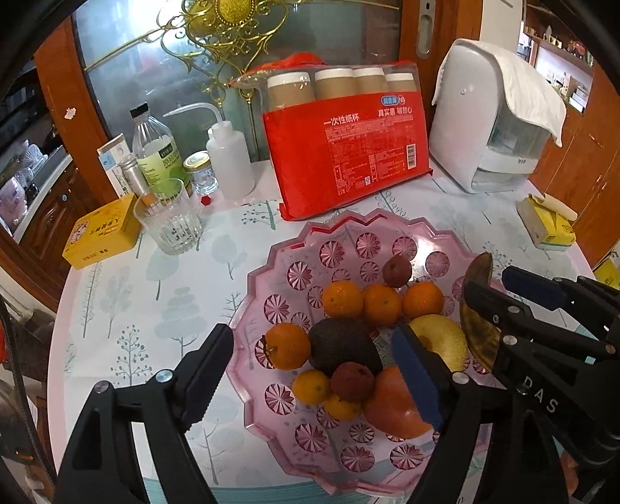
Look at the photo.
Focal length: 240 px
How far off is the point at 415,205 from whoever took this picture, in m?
0.370 m
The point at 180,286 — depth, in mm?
291 mm
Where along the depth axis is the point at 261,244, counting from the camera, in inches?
12.9 in
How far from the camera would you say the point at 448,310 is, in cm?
23.4 cm
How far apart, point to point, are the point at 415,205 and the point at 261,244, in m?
0.253 m
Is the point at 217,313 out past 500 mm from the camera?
no
